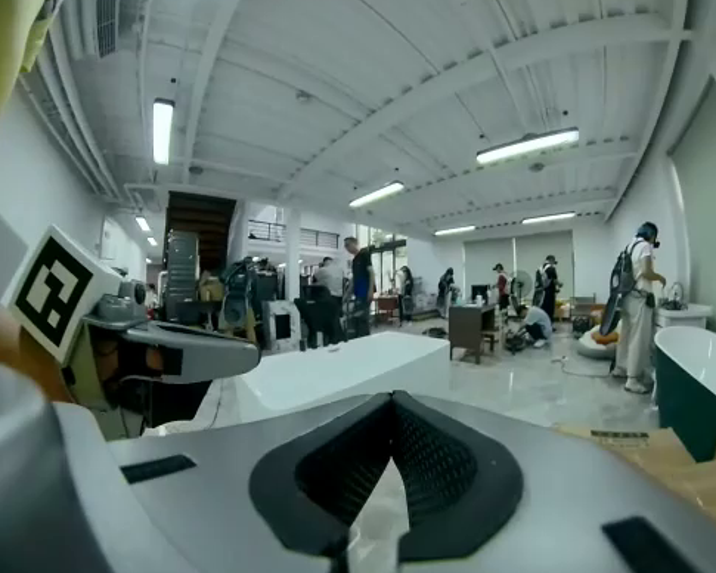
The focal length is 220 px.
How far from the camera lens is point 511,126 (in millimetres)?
1897

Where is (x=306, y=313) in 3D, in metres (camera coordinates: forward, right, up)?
(2.256, -0.524, -0.274)

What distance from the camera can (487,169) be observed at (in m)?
2.900

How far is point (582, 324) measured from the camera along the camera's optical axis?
2837 mm

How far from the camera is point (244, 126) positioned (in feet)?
7.337

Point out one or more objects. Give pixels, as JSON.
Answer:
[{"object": "dark green tub", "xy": [715, 380]}]

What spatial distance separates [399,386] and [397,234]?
13.736 feet

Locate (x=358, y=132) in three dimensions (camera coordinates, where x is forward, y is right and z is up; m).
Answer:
(2.282, -0.043, 1.767)

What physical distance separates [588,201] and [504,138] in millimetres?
2747

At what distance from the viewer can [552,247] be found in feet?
12.772

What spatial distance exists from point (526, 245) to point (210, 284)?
638.7 cm

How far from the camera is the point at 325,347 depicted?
1761 mm

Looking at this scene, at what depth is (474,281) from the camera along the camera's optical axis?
4.714 m

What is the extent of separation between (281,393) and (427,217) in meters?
5.002

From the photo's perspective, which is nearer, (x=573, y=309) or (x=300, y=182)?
(x=300, y=182)

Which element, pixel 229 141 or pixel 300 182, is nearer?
pixel 229 141

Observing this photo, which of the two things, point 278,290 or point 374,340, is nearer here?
point 374,340

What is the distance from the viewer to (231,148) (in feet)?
8.676
